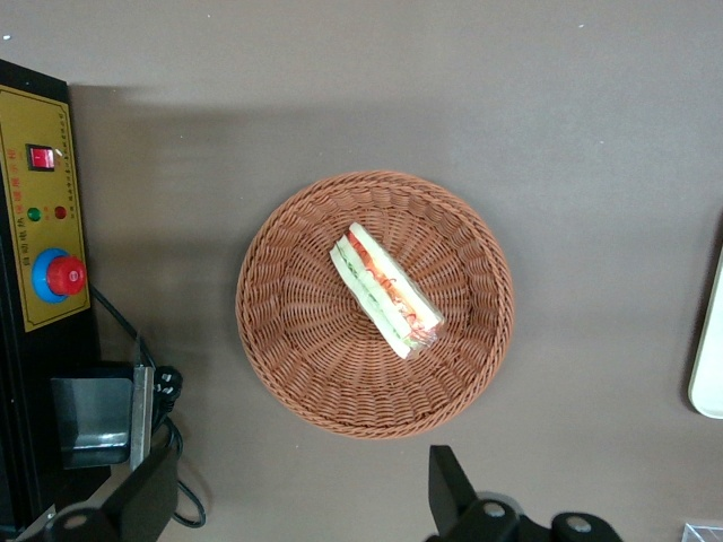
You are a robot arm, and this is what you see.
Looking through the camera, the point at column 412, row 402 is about 50 cm away.
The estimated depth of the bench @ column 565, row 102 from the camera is 47 cm.
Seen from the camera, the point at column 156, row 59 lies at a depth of 48 cm.
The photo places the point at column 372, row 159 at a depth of 49 cm.
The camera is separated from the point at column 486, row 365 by 47 cm.
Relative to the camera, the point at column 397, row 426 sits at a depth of 49 cm.
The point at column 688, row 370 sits 51 cm from the camera.
